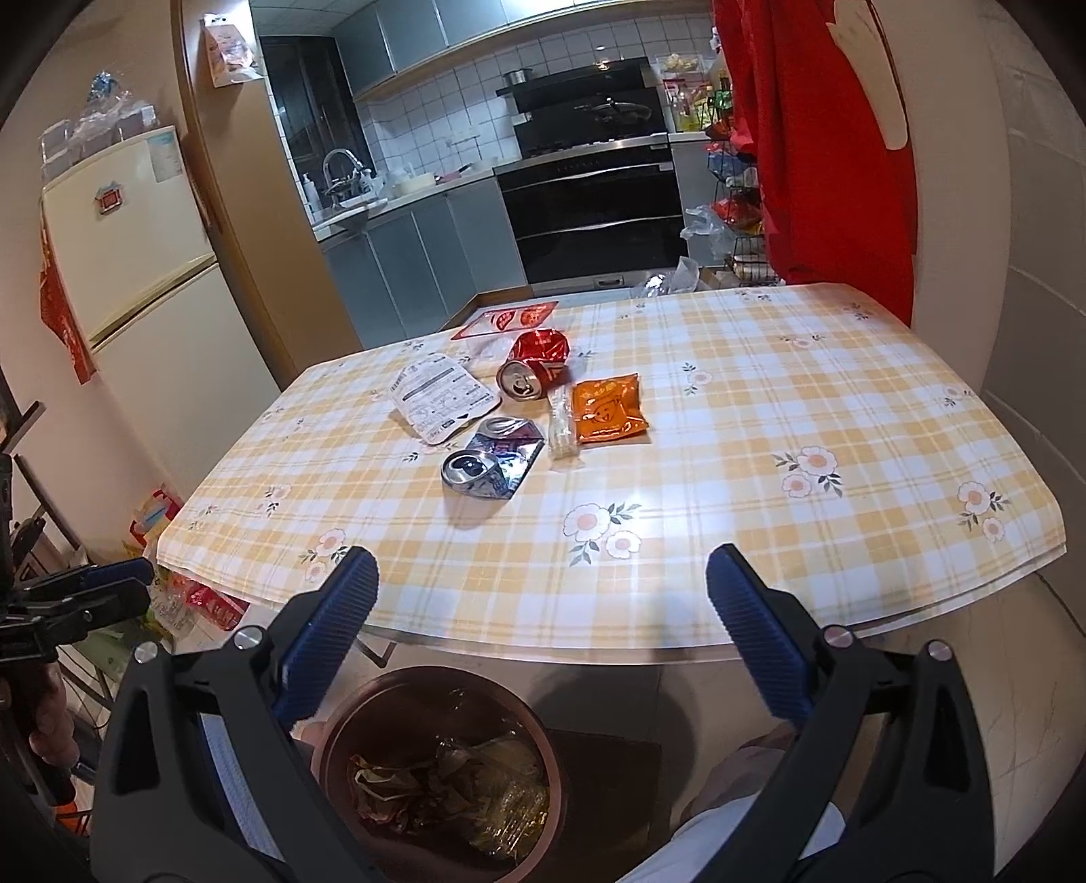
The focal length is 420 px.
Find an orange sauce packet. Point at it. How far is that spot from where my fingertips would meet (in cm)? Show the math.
Where the fingertips would meet: at (547, 551), depth ≈ 12.9 cm
Orange sauce packet: at (605, 406), depth ≈ 45.2 cm
Ahead = object depth - fingertip depth = 45.2 - 12.9 = 32.3 cm
Right of the fingertips ≈ 6.5 cm
Down from the fingertips ≈ -6.8 cm
Distance = sqrt(ahead^2 + right^2 + down^2) = sqrt(32.3^2 + 6.5^2 + (-6.8)^2) = 33.6 cm
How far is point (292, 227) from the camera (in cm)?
105.0
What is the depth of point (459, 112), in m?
2.12
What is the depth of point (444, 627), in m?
0.29
